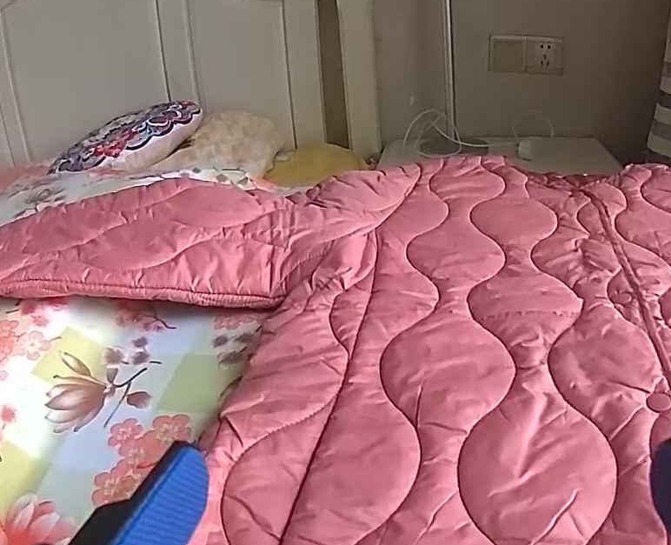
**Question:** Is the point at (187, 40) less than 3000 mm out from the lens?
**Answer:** yep

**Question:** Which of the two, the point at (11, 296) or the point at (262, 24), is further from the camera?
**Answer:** point at (262, 24)

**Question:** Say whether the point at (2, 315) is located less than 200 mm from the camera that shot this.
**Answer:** nope

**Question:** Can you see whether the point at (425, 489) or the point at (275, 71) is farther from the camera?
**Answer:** point at (275, 71)

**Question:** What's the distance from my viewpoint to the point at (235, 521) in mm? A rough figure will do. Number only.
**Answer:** 201

